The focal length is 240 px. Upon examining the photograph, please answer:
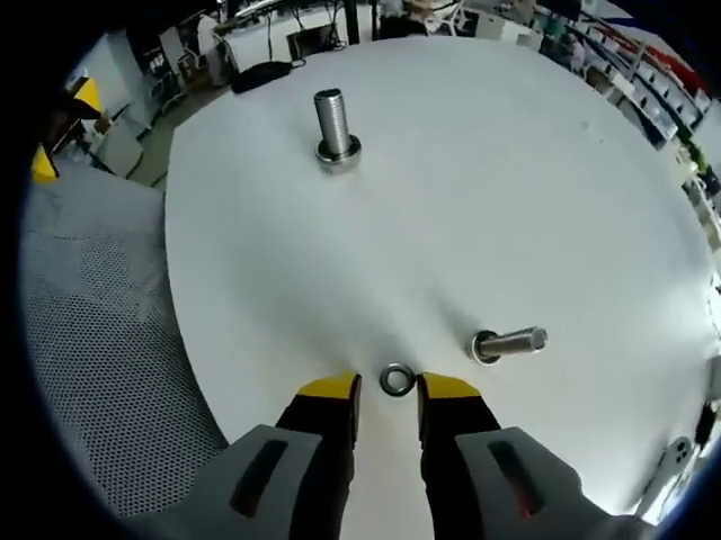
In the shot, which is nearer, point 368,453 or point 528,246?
point 368,453

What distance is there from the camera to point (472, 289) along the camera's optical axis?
5.69 inches

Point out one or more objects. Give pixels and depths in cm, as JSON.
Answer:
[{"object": "washer", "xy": [395, 380], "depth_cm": 12.6}, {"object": "slim stud", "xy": [509, 343], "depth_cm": 8.8}, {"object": "thick bolt", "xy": [335, 127], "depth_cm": 14.4}, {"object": "white table", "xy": [507, 192], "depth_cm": 17.4}]

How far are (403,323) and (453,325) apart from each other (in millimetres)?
30

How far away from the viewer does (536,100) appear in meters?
0.26

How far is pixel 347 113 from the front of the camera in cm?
21.7

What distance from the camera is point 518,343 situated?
3.20 inches

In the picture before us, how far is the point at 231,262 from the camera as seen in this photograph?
0.15 metres

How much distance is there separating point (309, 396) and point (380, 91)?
31.7 cm

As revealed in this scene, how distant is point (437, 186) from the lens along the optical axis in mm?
175

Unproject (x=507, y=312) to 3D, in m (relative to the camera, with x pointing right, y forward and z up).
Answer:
(0.083, 0.139, -0.026)

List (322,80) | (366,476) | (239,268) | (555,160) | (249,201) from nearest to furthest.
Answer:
(366,476), (239,268), (249,201), (555,160), (322,80)

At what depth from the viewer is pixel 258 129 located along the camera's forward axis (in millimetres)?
215

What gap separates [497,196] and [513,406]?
0.16 meters

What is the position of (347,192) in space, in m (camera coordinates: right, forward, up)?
(-0.024, 0.173, 0.060)

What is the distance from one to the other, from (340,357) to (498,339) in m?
0.09

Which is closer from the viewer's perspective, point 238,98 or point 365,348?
point 365,348

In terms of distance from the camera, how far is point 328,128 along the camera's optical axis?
145 millimetres
